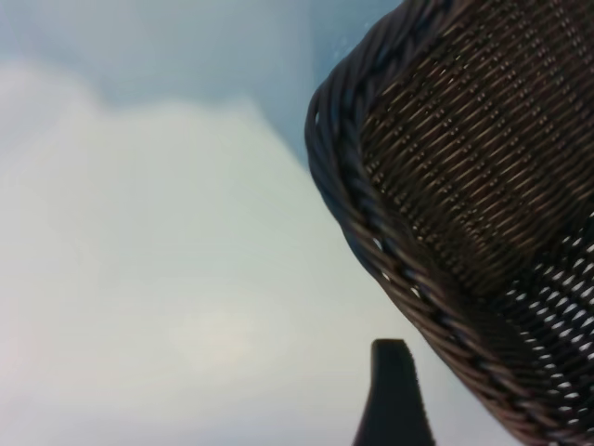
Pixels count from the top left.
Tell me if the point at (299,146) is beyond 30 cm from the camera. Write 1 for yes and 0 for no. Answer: 0
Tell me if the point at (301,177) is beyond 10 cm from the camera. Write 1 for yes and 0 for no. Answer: 1
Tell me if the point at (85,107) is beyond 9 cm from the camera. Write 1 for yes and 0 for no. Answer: 1
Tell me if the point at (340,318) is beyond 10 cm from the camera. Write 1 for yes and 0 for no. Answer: 1
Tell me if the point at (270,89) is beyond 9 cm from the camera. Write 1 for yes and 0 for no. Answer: 1
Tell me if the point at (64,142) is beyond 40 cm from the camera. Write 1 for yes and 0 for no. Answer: 0
